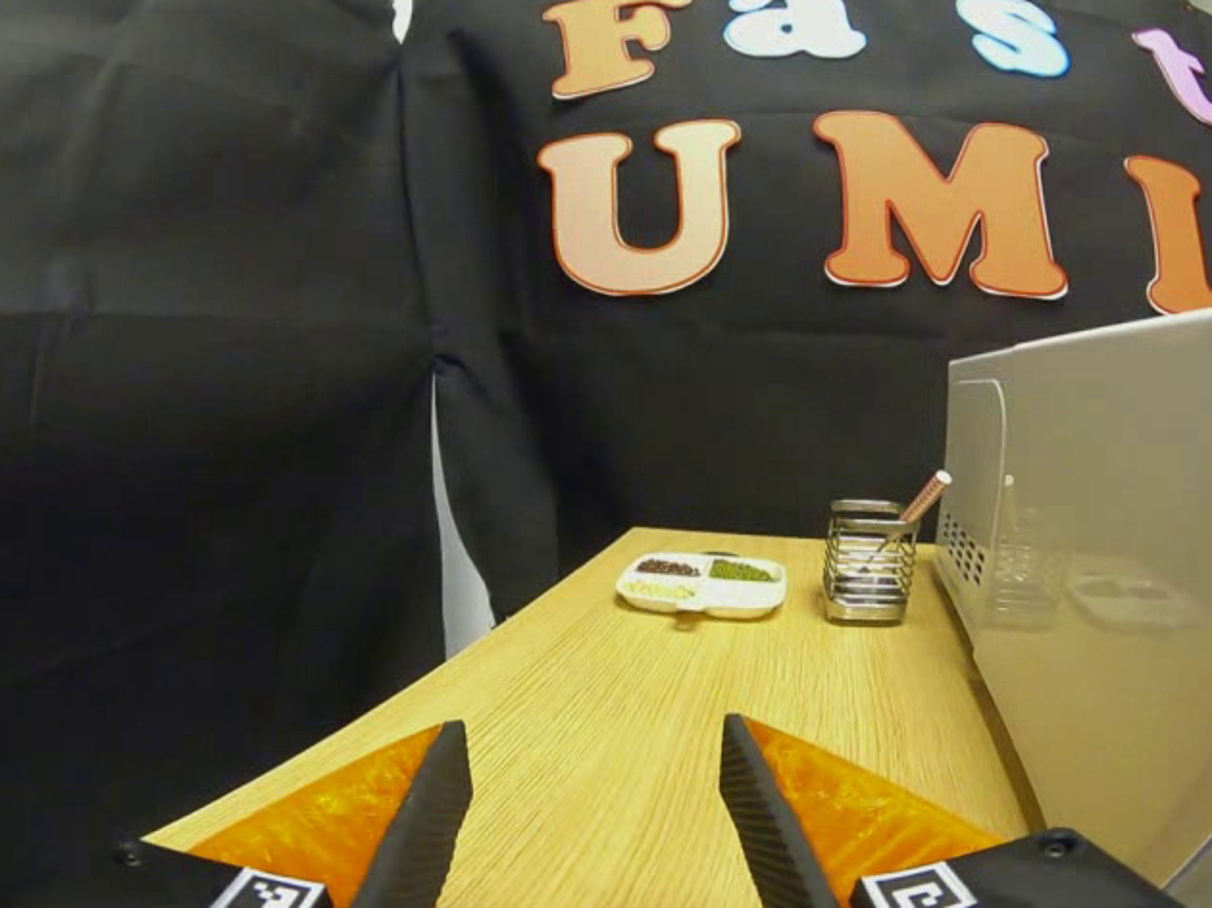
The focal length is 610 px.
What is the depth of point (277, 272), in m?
0.699
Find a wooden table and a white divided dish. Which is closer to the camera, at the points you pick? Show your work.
Wooden table: at (622, 768), depth ≈ 28.1 cm
White divided dish: at (703, 583), depth ≈ 57.5 cm
Comparison: 28.1 < 57.5
Closer to the camera: wooden table
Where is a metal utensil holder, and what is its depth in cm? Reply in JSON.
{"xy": [868, 560], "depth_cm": 50.4}
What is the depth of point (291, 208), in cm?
71.3
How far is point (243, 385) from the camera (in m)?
0.650
